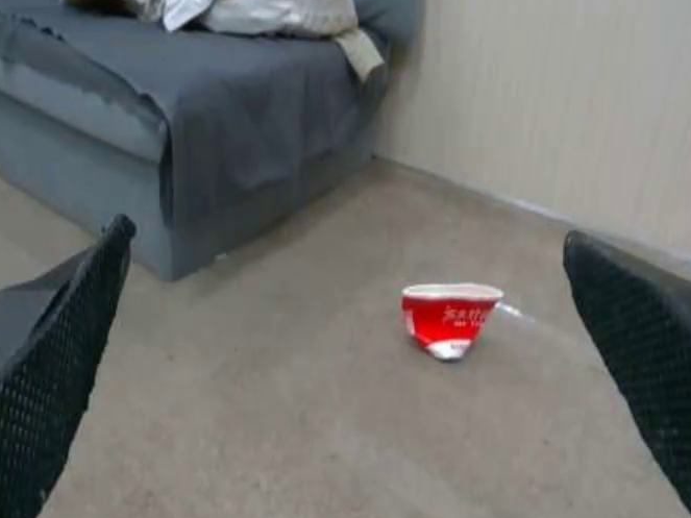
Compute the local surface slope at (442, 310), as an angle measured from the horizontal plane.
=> 89 deg
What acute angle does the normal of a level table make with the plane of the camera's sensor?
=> 26 deg
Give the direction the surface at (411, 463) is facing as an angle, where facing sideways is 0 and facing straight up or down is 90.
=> 90 deg
